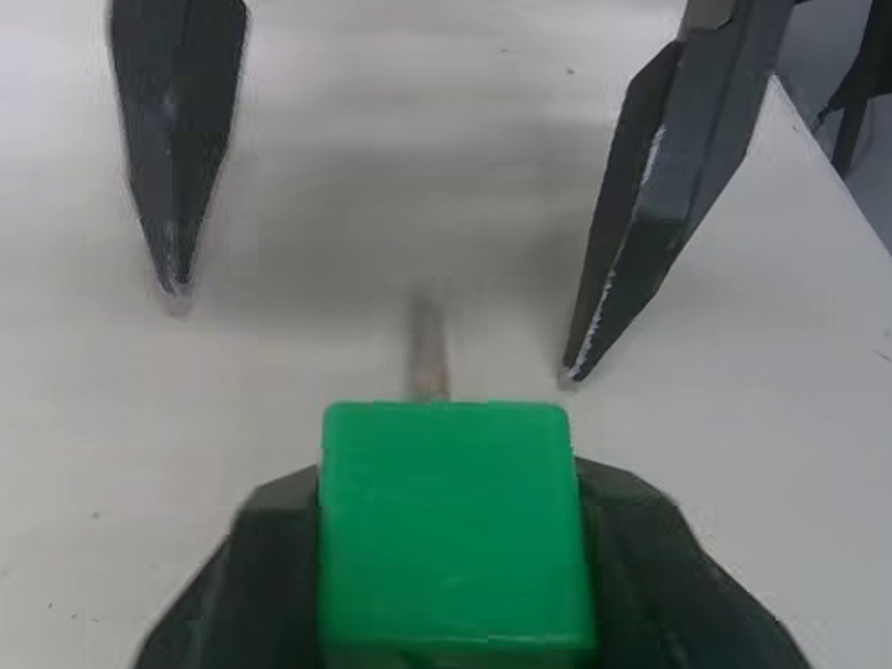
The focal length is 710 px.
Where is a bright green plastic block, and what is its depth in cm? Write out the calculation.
Position in the image: (454, 573)
Edge pixels: (321, 556), (581, 552)
Apparent size = √((581 − 321)² + (556 − 552)²) = 260 px
Real size ≈ 2.7 cm
Distance = focal length × real size / apparent size = 710 × 2.7 / 260 = 7.4 cm
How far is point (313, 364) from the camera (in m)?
0.12
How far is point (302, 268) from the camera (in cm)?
13.3
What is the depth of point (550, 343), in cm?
12.5
